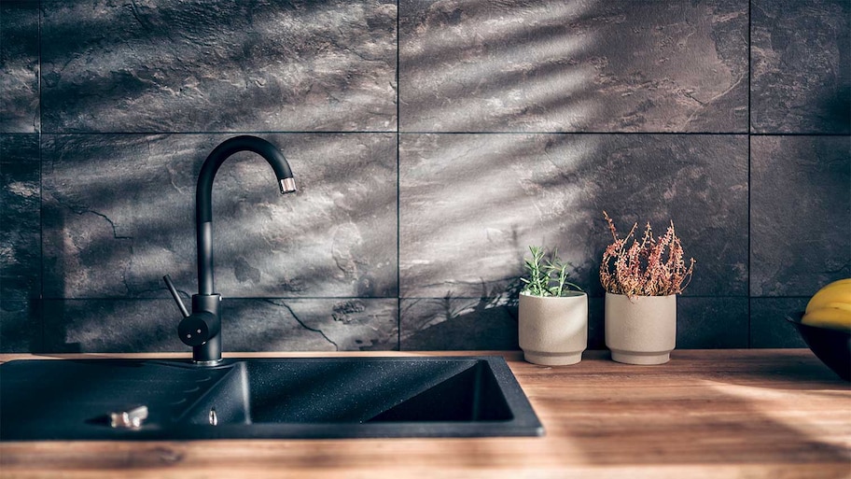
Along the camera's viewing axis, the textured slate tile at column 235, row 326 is 1.5 m out.
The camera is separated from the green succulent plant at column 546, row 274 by 1.5 m.
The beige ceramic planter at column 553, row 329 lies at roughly 1.4 m from the camera.
